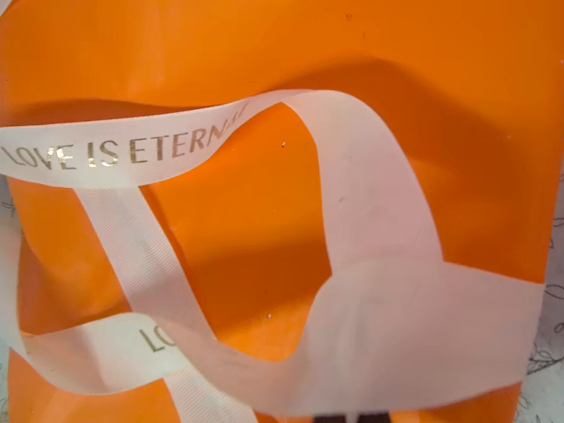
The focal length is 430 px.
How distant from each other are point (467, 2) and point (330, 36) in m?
0.04

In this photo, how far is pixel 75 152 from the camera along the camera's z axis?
177 millimetres

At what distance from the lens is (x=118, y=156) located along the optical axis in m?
0.17

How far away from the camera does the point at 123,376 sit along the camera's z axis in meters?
0.17

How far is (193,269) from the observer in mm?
166

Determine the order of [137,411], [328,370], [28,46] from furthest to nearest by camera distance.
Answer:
[28,46] → [137,411] → [328,370]

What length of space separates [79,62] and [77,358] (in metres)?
0.10

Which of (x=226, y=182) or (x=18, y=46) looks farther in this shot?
(x=18, y=46)

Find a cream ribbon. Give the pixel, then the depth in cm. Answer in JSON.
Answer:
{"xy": [119, 155], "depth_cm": 17.2}

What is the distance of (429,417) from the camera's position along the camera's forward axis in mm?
130

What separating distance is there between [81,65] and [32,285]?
0.08m

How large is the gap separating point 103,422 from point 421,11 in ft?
0.58

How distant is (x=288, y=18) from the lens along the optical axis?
5.53 inches

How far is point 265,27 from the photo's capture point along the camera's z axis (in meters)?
0.14

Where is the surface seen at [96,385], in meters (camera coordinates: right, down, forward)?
(-0.063, 0.056, 0.175)

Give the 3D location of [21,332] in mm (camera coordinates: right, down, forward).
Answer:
(-93, 40, 184)

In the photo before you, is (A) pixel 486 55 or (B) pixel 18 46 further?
(B) pixel 18 46

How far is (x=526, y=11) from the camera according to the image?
112mm
